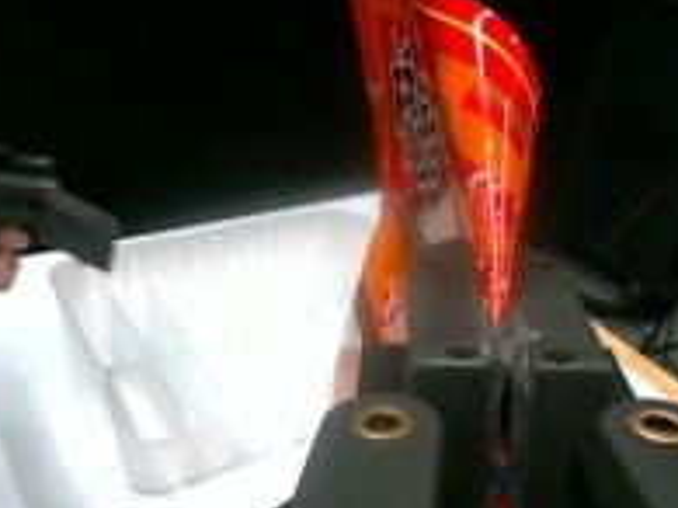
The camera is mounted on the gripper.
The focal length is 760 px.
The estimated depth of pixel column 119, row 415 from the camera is 16.6 in.
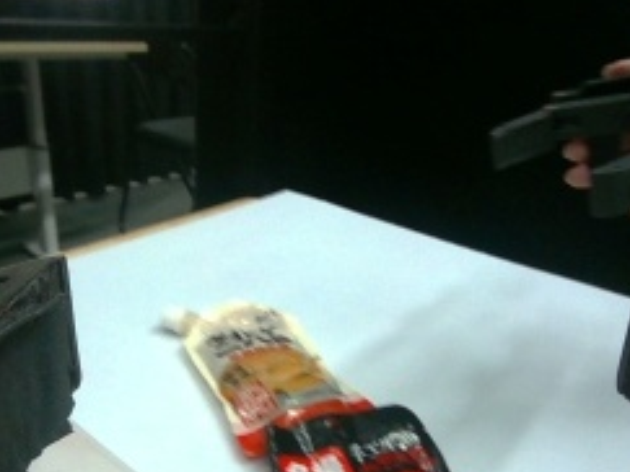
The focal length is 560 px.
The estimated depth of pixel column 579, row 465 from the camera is 13.5 in.
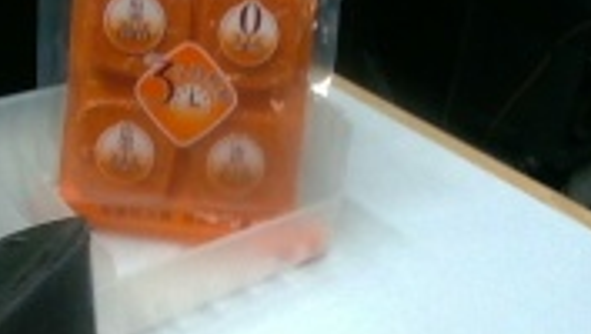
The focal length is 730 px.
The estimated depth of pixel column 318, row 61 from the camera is 18.3 in.
